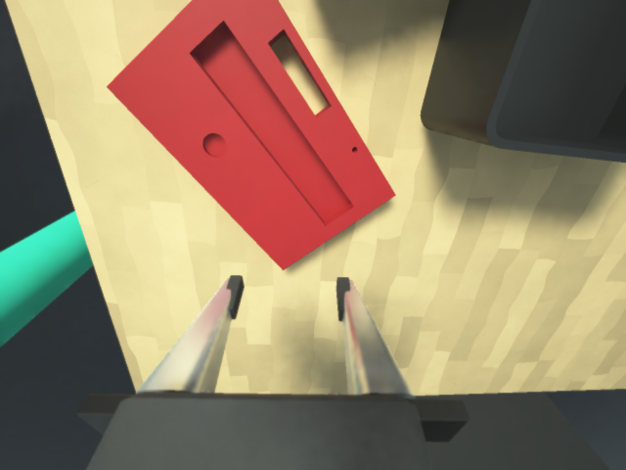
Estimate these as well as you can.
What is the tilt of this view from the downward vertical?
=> roughly 27°
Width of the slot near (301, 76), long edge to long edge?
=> roughly 0.5 inches
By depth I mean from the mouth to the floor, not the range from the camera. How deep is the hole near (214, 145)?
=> roughly 0.2 inches
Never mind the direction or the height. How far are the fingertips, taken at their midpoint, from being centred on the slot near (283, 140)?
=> roughly 2.1 inches
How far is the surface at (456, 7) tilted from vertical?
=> roughly 0°
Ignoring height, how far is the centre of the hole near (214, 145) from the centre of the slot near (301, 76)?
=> roughly 2.8 inches
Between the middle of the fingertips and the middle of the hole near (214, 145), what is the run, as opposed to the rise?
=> roughly 2.8 inches
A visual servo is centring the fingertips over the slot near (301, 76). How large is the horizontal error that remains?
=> roughly 3.6 inches
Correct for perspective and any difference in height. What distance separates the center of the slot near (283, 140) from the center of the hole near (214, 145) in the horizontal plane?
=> roughly 1.8 inches
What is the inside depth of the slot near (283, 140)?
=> roughly 0.4 inches
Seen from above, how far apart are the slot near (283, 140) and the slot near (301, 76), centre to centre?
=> roughly 1.6 inches
